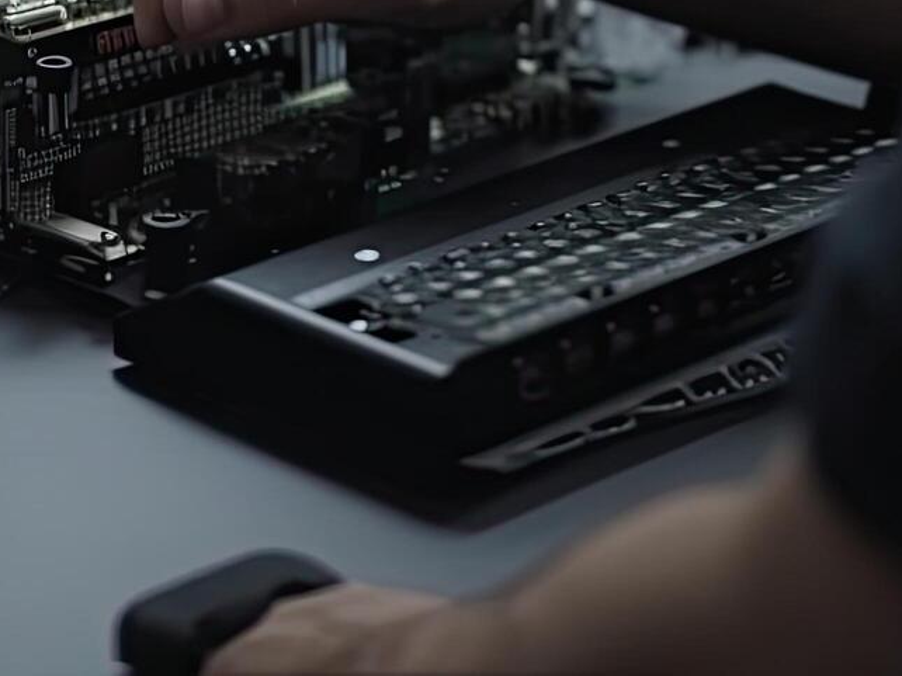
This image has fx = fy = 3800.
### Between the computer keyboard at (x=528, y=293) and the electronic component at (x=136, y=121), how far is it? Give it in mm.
Roughly 155mm.

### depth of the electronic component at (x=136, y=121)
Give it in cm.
Roughly 114.5cm.

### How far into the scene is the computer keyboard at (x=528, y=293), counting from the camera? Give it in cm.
Roughly 104.7cm.

